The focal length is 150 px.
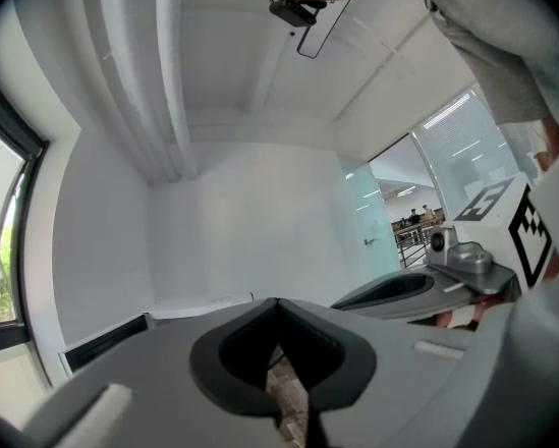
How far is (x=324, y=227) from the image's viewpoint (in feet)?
5.933

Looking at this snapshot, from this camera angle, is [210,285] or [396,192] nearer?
[210,285]

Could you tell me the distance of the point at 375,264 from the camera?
193.9cm

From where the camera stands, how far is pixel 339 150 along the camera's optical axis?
8.164ft

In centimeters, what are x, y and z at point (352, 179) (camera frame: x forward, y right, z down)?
(220.6, 113.5, -68.4)

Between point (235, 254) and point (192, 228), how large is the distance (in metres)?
0.484

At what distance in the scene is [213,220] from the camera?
56.69 inches

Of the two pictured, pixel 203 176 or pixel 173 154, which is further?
pixel 203 176

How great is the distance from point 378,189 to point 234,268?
8.343ft

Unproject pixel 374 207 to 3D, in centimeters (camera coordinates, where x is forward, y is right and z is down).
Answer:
(220.4, 149.1, -26.2)

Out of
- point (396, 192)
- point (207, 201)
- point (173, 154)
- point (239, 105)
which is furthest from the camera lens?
point (396, 192)

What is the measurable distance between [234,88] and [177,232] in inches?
83.68

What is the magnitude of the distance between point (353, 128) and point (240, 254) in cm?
295.8

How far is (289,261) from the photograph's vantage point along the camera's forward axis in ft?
5.166

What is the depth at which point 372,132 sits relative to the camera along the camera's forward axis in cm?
223.0

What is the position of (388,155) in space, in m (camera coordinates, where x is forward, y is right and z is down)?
(2.241, 1.911, -1.196)

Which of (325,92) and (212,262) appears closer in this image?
(212,262)

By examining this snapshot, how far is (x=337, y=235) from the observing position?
6.039ft

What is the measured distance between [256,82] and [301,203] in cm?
177.4

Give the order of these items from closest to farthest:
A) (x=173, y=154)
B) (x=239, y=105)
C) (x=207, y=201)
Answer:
(x=173, y=154) → (x=207, y=201) → (x=239, y=105)

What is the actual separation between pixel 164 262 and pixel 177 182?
2.692ft

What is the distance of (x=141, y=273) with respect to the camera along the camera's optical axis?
949 mm

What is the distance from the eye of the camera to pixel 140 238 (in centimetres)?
103.2
